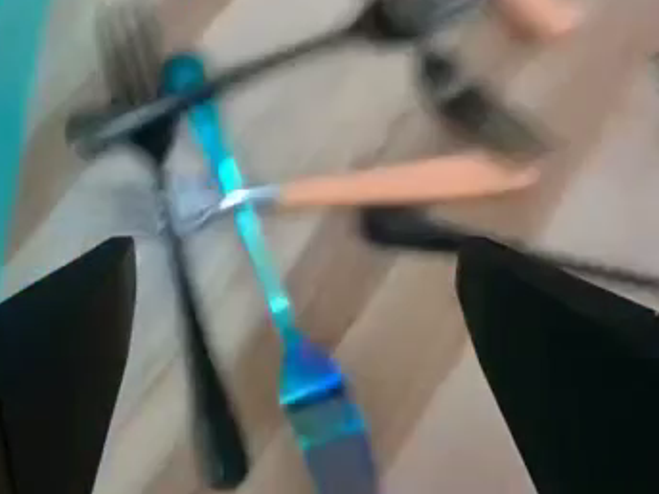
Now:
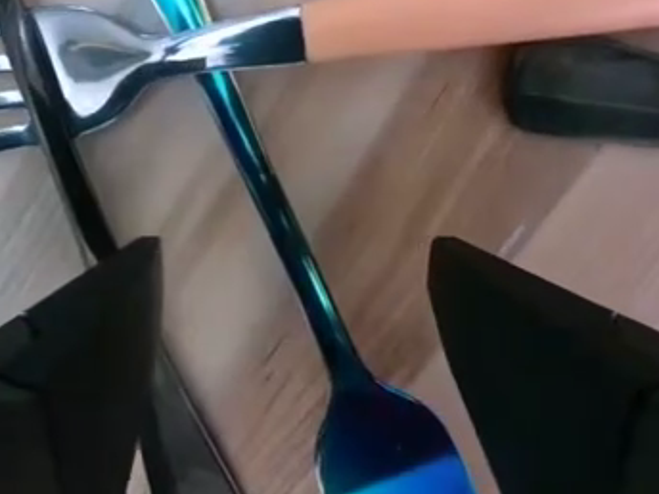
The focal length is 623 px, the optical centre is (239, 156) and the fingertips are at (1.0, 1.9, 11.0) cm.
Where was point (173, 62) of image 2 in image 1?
[227, 202]
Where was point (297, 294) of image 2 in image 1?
[272, 309]
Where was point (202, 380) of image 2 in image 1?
[223, 365]
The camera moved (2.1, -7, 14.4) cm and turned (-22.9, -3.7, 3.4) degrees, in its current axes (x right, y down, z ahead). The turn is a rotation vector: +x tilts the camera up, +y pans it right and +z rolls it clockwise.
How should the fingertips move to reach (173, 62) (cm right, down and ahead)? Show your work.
In image 1: (227, 202)
Lens distortion: small
Without the rotation = (227, 202) rotated by (22.9, 3.7, -3.4) degrees = (263, -55)
Shift in y = -55 - 62 = -117 px
Pixels from centre = -55 - 156 = -211 px
Depth = (focal length * move down - pixels from centre * move ahead) / shift = (623 * (-7) - (-211) * 14.4) / (-117) = (-4361 - (-3038.4)) / (-117) = -1322.6 / (-117) = 11.3 cm
Right of the camera = (x - centre x) * depth / focal length = (173 - 239) * 11.3 / 623 = -1.2 cm
Down from the camera = (y - centre y) * depth / focal length = (62 - 156) * 11.3 / 623 = -1.7 cm
Offset = (right, down, depth) - fingertips = (-1.2, -1.7, 11.3) - (1.0, 1.9, 11.0) = (-2.2, -3.6, 0.3) cm
Between the fingers? no
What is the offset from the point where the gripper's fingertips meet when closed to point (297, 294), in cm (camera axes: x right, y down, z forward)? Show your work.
In image 1: (272, 309)
Lens distortion: small
Without the rotation = (272, 309) rotated by (22.9, 3.7, -3.4) degrees = (314, 53)
Shift in y = 53 - 294 = -241 px
Pixels from centre = 53 - 156 = -103 px
Depth = (focal length * move down - pixels from centre * move ahead) / shift = (623 * (-7) - (-103) * 14.4) / (-241) = (-4361 - (-1483.2)) / (-241) = -2877.8 / (-241) = 11.9 cm
Right of the camera = (x - centre x) * depth / focal length = (297 - 239) * 11.9 / 623 = 1.1 cm
Down from the camera = (y - centre y) * depth / focal length = (294 - 156) * 11.9 / 623 = 2.6 cm
Offset = (right, down, depth) - fingertips = (1.1, 2.6, 11.9) - (1.0, 1.9, 11.0) = (0.1, 0.7, 0.9) cm
Between the fingers? maybe
